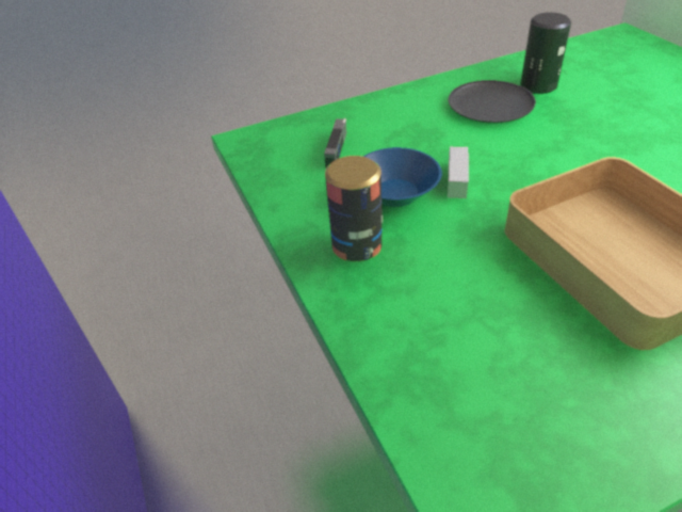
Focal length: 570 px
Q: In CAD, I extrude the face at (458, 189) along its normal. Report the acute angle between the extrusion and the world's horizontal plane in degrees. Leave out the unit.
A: 0
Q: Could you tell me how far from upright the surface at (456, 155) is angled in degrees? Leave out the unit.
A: 90
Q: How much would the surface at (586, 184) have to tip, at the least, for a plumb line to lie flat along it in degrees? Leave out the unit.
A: 0
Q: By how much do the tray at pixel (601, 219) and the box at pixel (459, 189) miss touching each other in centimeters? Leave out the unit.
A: 7
